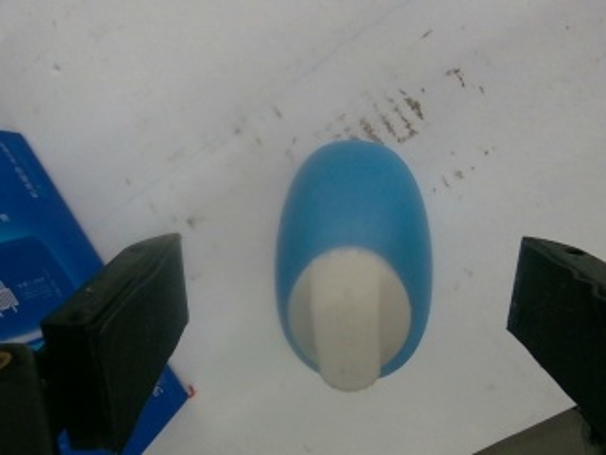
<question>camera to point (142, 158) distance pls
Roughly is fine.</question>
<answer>309 mm</answer>
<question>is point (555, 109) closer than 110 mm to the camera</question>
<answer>No</answer>
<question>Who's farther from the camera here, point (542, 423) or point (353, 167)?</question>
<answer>Point (542, 423)</answer>
